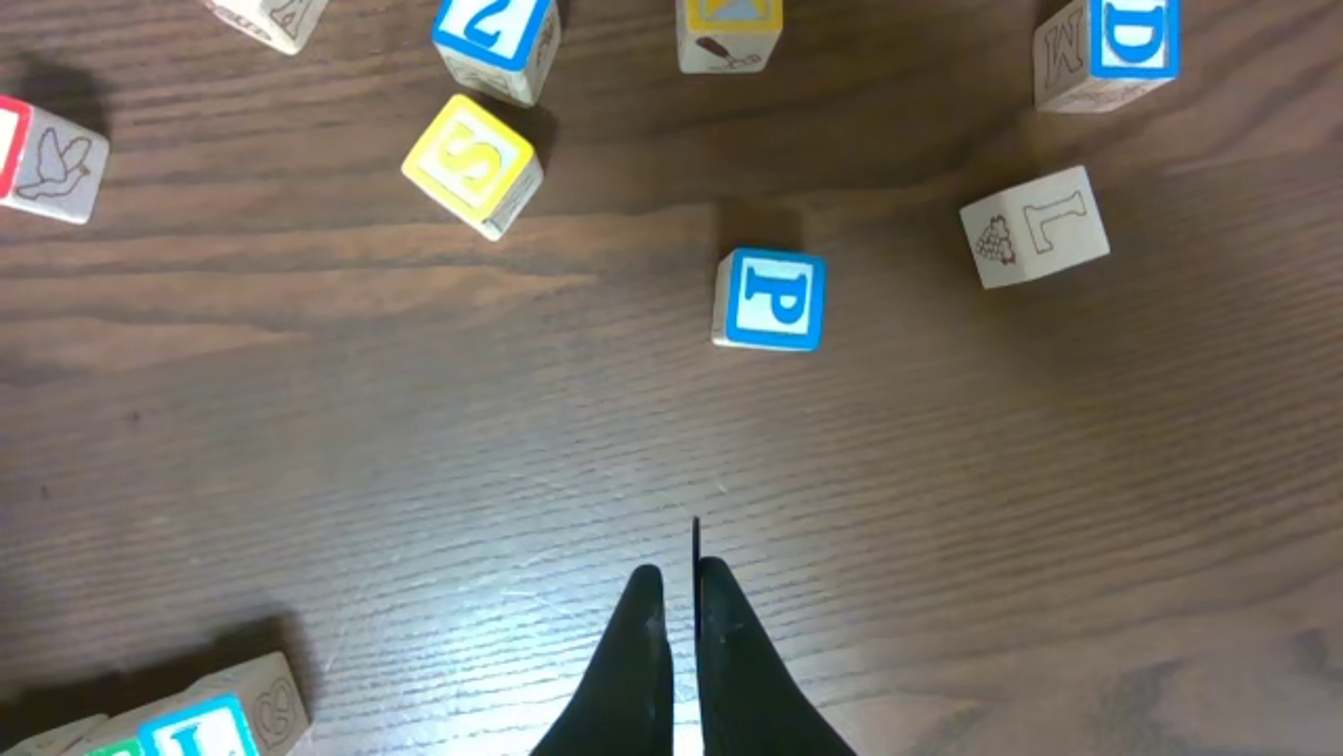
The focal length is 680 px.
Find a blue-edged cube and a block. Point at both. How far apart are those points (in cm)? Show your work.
Blue-edged cube: pixel (771, 282), depth: about 20.9 cm
Block: pixel (1106, 45), depth: about 21.7 cm
Difference across the image: about 13.5 cm
Depth difference = 21.7 - 20.9 = 0.8 cm
Distance = sqrt(difference across the image^2 + depth difference^2) = sqrt(13.5^2 + 0.8^2) = 13.5 cm
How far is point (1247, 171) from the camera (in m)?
0.254
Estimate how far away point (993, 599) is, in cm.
24.9
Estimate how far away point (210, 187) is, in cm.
22.7
